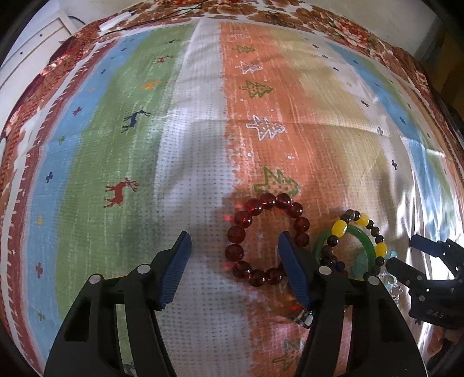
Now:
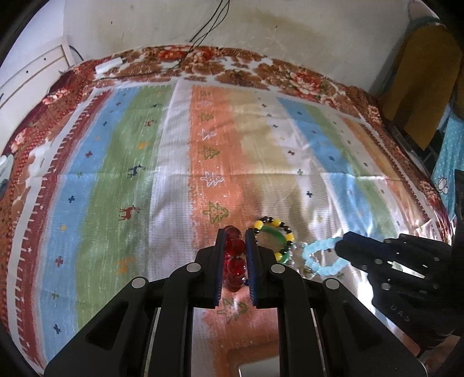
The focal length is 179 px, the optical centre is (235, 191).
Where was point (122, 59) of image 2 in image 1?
[131, 13]
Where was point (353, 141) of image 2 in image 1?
[411, 105]
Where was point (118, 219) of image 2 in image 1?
[103, 204]
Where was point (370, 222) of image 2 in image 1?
[440, 210]
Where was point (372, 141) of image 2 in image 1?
[425, 110]
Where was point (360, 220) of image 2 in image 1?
[434, 206]
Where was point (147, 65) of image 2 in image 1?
[161, 12]
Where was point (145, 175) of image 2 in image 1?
[149, 124]
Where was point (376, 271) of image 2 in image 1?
on the gripper
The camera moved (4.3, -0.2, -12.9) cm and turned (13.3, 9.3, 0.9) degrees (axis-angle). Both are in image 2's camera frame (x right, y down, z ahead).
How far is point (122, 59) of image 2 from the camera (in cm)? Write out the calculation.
Match in image 1: (131, 13)
Lens distortion: too large to triangulate
Estimated depth ≈ 56.1 cm
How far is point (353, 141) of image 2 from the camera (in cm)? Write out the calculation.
Match in image 1: (411, 105)
Lens distortion: too large to triangulate
Estimated depth ≈ 57.5 cm
